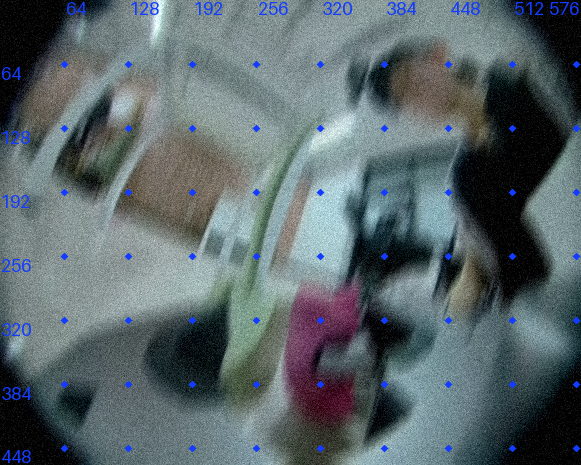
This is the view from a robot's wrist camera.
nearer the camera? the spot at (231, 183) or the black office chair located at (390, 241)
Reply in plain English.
Going with the black office chair located at (390, 241).
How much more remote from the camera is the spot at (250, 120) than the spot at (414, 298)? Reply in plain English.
Roughly 0.35 m.
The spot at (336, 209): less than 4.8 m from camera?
yes
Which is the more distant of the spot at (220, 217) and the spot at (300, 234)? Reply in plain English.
I'd go with the spot at (300, 234).
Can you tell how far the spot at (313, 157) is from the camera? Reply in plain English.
Maybe 2.99 m.
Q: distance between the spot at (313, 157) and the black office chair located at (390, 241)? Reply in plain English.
Just about 2.90 m.
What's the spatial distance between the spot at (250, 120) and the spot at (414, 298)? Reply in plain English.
Straight line: 0.74 m.
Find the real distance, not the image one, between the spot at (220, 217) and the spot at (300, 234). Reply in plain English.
I'd say 1.76 m.
